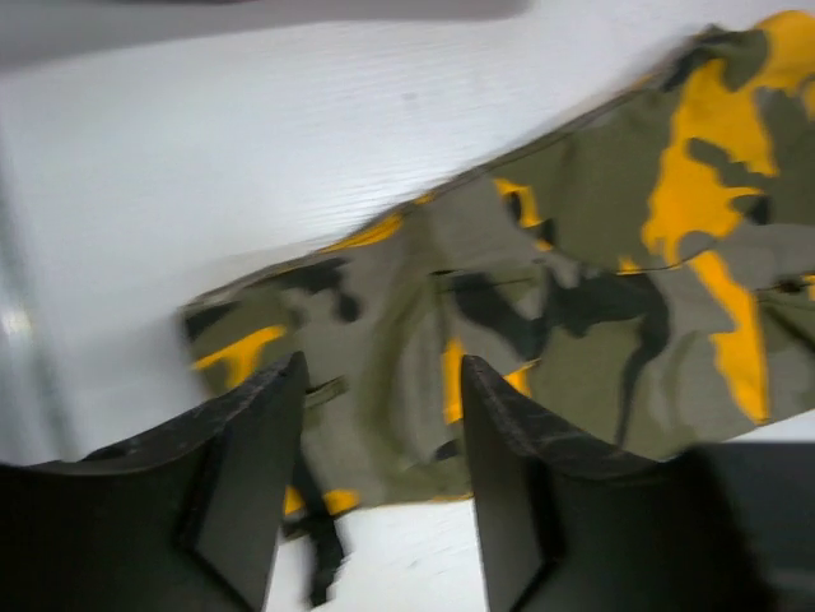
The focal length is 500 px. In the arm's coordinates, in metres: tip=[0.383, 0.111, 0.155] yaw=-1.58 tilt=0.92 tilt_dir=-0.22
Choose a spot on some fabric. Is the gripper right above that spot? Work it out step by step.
Fabric: at (624, 262)
Spot straight below the gripper: (333, 344)
Offset right in the picture ≈ 0.181 m
Offset up in the picture ≈ 0.048 m
Picture right, in the arm's axes = (cos(yaw), sin(yaw)) = (cos(-1.58), sin(-1.58)) = (-0.009, -1.000)
Picture up, in the arm's axes = (-sin(yaw), cos(yaw)) = (1.000, -0.009)
Move = offset right · picture right + offset up · picture up = 0.181 · (-0.009, -1.000) + 0.048 · (1.000, -0.009) = (0.046, -0.181) m
Target = tip + move = (0.383, 0.111) + (0.046, -0.181) = (0.429, -0.070) m
Length of the move = √(0.046² + (-0.181)²) = 0.187 m
Lined up (within 0.02 m)? 0.187 ≥ 0.02, so no
